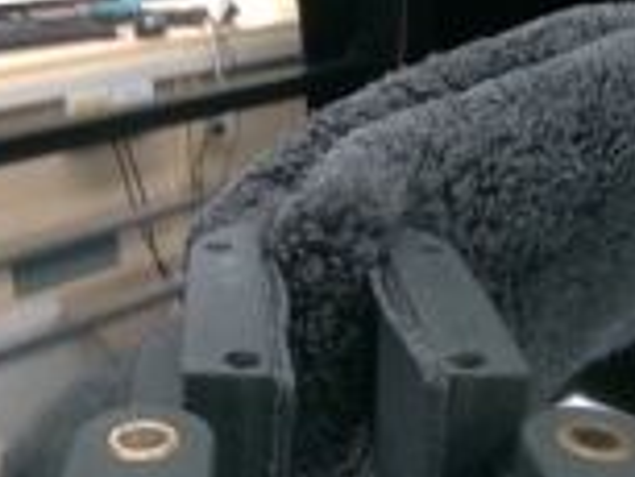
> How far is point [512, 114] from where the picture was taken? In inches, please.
around 5.2 in
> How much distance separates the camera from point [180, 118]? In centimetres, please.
around 128.4 cm
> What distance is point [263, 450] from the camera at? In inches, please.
around 3.0 in
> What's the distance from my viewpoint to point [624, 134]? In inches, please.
around 6.0 in
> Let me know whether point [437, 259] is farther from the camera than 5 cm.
yes
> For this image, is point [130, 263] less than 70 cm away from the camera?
no
